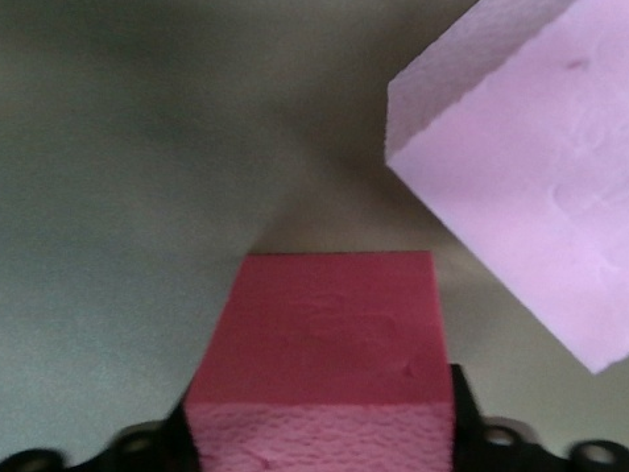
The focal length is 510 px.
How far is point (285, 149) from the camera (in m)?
0.144
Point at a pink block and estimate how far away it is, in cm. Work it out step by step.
Location: (319, 402)
Endpoints: (191, 387), (449, 382)
Span in pixels = √((449 - 191)² + (387 - 382)²) = 258 px
Physical span ≈ 5.8 cm
Distance from the camera = focal length × physical span / span in pixels = 510 × 5.8 / 258 = 11.5 cm
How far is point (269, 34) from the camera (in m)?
0.131
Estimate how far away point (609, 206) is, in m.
0.084
